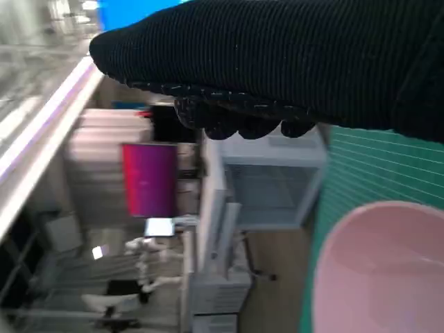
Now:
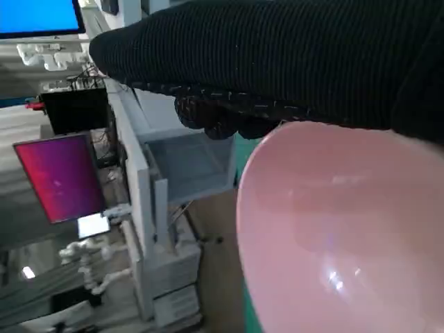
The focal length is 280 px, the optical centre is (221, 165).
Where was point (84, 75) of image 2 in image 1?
hidden
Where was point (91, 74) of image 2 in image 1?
hidden
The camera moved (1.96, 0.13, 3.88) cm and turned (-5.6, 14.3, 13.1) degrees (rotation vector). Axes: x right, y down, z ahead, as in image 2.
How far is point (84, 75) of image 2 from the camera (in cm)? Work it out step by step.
Same point in image 1: hidden, so can't triangulate
Depth ~ 123.4 cm
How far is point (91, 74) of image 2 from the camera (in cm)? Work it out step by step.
Same point in image 1: hidden, so can't triangulate
Depth ~ 123.0 cm
